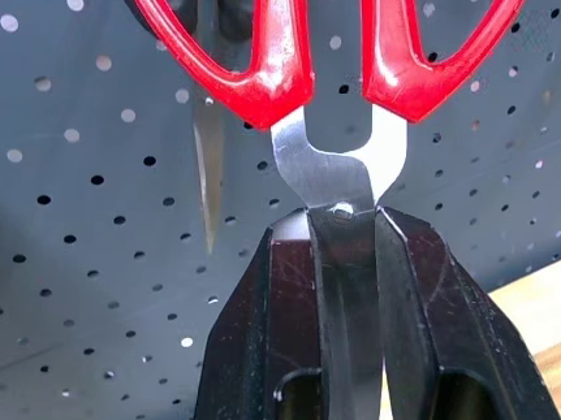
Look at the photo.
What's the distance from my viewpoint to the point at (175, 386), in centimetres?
Estimated at 31.0 cm.
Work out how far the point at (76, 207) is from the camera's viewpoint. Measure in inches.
It's 9.1 in away.
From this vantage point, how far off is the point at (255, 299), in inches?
Its depth is about 3.0 in.
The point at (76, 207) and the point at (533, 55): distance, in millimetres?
Approximately 236 mm.
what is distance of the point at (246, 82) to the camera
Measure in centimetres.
It's about 9.4 cm away.
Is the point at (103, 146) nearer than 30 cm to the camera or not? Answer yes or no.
yes
